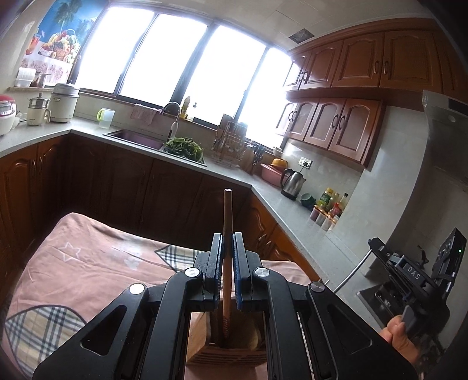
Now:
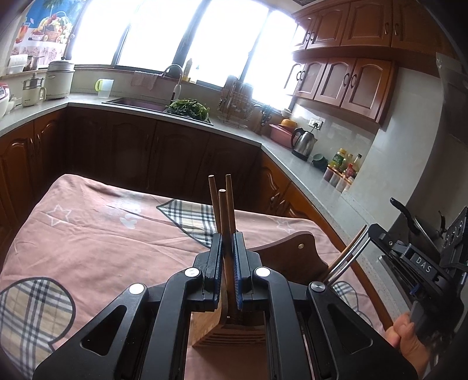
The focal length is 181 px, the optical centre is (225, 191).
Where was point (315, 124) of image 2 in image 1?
[305, 163]
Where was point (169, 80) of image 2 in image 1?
[167, 117]
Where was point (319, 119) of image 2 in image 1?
[309, 158]
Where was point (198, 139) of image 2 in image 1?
[191, 179]
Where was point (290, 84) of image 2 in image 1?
[282, 124]
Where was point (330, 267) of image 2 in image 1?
hidden
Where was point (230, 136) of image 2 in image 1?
[222, 177]
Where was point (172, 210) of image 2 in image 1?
[168, 255]
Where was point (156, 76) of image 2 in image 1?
[155, 111]
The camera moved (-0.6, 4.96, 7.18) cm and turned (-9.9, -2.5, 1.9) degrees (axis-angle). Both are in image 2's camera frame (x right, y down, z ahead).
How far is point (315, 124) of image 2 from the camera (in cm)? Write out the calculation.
Match in image 1: (305, 163)
Lens distortion: too large to triangulate
Depth ~ 142.8 cm
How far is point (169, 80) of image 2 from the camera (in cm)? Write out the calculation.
Match in image 1: (167, 117)
Lens distortion: too large to triangulate
Depth ~ 129.0 cm
